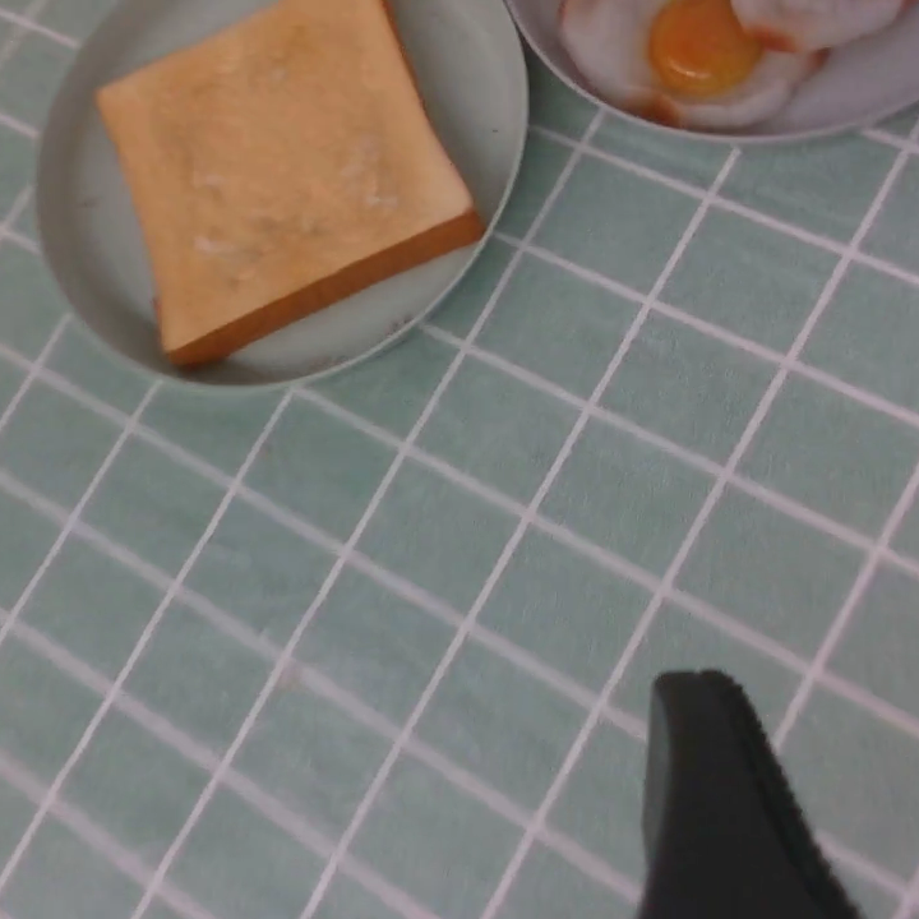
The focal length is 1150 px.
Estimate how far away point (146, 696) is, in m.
0.392
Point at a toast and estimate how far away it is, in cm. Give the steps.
Pixel: (296, 186)
Edge pixels: (142, 229), (420, 101)
Size in pixels = √((420 − 142)² + (229 − 101)²) = 306 px
True size ≈ 10.9 cm
Distance from the camera = focal length × true size / size in pixels = 1150 × 10.9 / 306 = 41.0 cm
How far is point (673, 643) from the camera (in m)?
0.350
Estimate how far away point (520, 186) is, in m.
0.404
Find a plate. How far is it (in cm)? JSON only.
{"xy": [461, 42], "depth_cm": 42.0}
